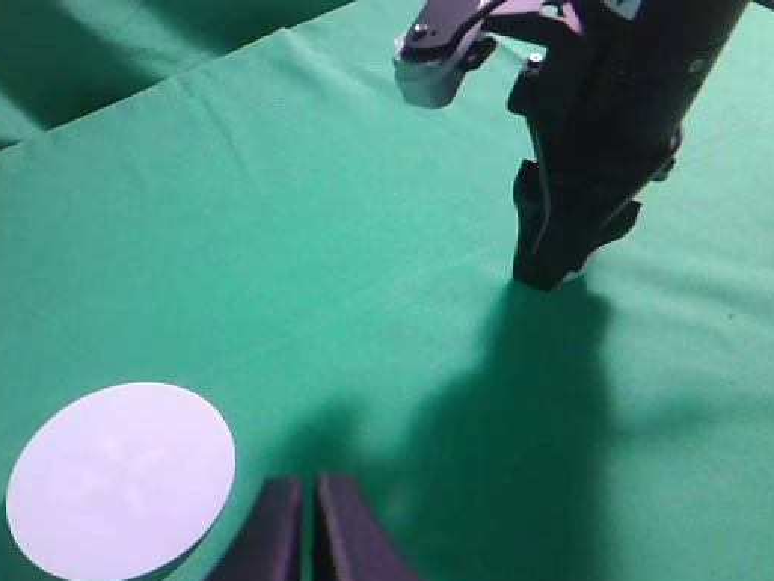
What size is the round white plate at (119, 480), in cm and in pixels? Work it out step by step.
Real span ≈ 11.8 cm
Edges: (12, 537), (228, 429)
Span in the image = sqrt((228 - 12)^2 + (537 - 429)^2) = 241 px
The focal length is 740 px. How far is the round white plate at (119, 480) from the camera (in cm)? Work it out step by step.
Depth = focal length * real span / span in the image = 740 * 11.8 / 241 = 36.2 cm
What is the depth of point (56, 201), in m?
0.592
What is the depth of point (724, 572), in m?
0.291
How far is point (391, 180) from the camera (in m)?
0.503
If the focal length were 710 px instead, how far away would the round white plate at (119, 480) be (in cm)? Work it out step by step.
Depth = focal length * real span / span in the image = 710 * 11.8 / 241 = 34.8 cm
